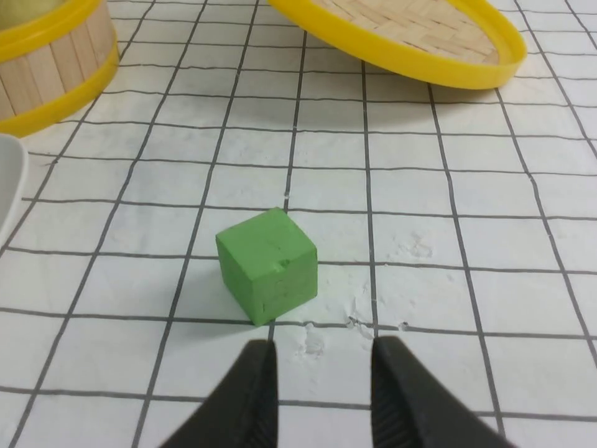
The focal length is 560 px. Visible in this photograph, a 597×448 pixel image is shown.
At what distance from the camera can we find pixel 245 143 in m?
0.365

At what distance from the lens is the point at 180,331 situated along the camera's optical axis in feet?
0.843

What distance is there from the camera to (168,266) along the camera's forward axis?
0.939 ft

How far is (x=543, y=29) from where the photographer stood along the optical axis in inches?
18.81

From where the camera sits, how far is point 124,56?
453mm

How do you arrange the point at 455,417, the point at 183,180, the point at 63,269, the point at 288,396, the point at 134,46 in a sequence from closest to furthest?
1. the point at 455,417
2. the point at 288,396
3. the point at 63,269
4. the point at 183,180
5. the point at 134,46

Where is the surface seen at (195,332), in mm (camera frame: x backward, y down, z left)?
(-256, 49, 47)

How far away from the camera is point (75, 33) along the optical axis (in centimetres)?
37.3

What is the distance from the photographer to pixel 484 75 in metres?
0.373

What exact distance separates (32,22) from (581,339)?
0.349 metres

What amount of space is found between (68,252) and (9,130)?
12.0cm

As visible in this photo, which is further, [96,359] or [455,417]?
[96,359]

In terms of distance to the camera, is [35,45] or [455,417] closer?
[455,417]

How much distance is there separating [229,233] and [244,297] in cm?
3.0

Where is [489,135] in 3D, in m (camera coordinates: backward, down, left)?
(-0.367, -0.057, -0.124)

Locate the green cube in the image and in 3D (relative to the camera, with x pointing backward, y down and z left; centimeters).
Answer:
[268,267], at (-23.9, 1.8, 1.3)

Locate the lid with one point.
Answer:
[407, 37]

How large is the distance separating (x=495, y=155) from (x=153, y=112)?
0.753ft

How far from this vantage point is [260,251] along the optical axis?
246 mm
